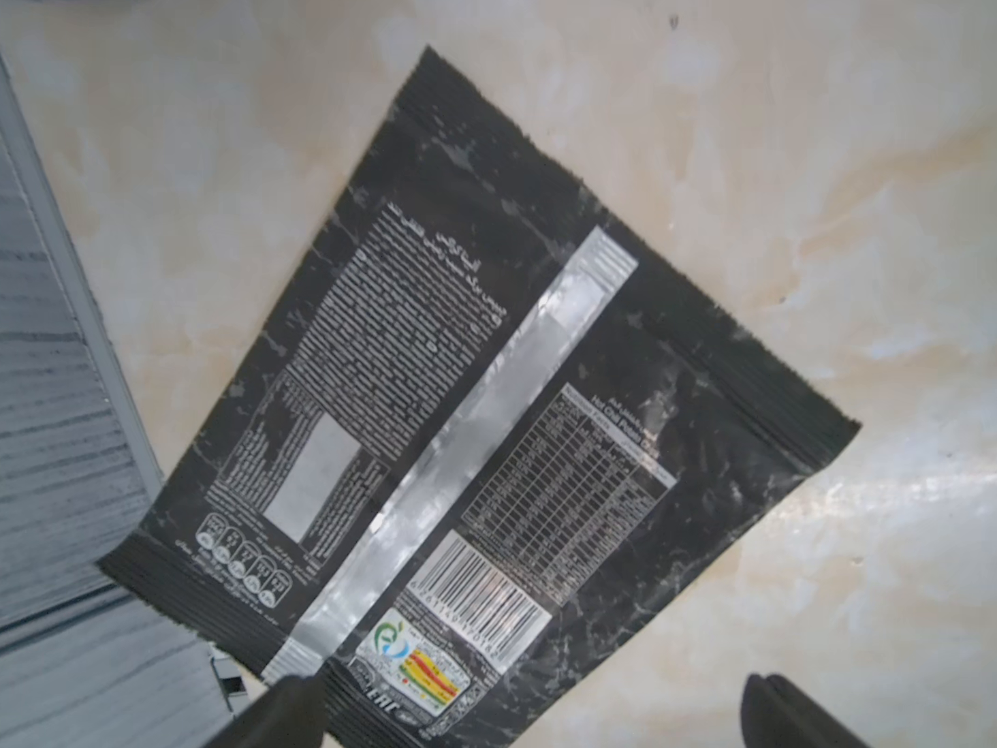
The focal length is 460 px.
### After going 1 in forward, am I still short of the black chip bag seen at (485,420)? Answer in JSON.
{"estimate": true}

